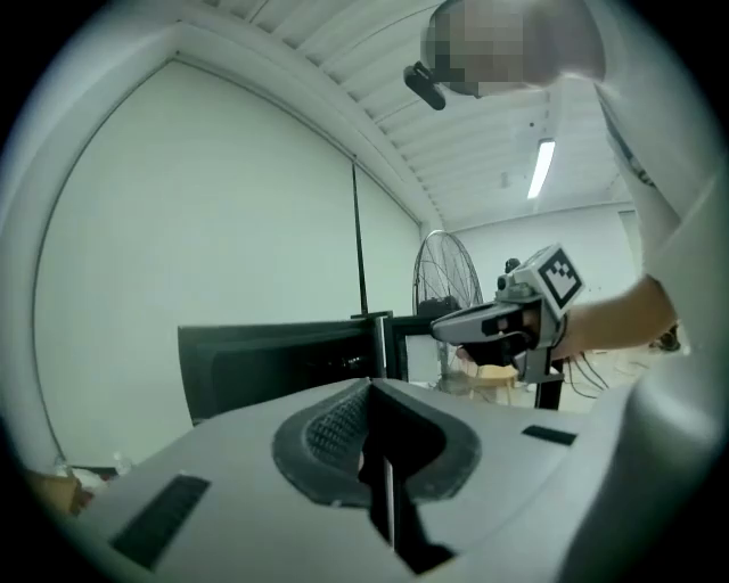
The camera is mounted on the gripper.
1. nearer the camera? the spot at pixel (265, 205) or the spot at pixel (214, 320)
The spot at pixel (214, 320) is nearer the lens.
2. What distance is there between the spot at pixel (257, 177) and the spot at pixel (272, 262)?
Roughly 490 mm.
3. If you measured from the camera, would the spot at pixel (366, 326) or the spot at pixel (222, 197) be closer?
The spot at pixel (366, 326) is in front.
